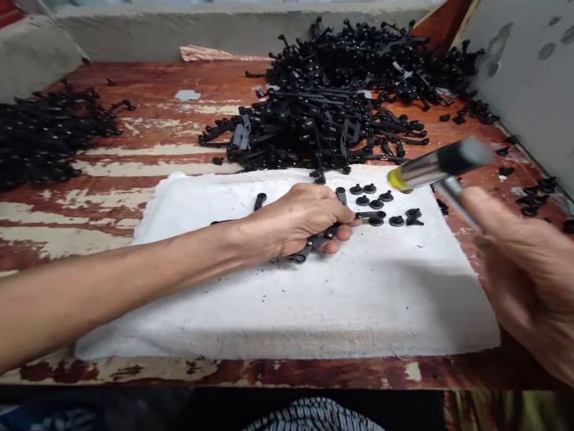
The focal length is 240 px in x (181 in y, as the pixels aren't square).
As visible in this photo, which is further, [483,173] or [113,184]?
[113,184]

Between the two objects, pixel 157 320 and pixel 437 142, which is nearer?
pixel 157 320

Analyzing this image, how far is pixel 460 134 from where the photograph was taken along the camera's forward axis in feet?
1.20

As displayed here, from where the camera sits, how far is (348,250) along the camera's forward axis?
0.818 ft

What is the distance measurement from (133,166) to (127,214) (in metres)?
0.12

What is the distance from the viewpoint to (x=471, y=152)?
114 millimetres

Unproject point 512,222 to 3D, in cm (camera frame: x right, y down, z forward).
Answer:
(12.2, 0.5, 12.1)

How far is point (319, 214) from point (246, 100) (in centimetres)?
43.9

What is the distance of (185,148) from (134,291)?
0.32m

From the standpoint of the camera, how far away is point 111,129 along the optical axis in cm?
43.9

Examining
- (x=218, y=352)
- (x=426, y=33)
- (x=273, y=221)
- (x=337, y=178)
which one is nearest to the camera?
(x=273, y=221)

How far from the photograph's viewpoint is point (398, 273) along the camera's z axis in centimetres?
22.9

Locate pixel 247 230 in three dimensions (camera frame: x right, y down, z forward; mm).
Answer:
(-26, 13, 168)

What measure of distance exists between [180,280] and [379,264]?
17.1 centimetres

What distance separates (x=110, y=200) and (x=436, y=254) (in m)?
0.41

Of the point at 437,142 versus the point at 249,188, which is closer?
the point at 249,188

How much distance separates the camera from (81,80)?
1.906 ft

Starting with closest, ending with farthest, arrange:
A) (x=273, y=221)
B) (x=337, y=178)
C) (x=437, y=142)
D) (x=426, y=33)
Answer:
(x=273, y=221)
(x=337, y=178)
(x=437, y=142)
(x=426, y=33)

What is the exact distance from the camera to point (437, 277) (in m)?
0.22

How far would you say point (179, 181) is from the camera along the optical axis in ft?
1.08

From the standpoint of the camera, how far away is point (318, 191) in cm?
23.0

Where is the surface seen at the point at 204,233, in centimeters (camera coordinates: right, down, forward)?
(-5.4, 1.5, 17.1)

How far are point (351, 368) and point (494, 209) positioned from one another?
0.20m
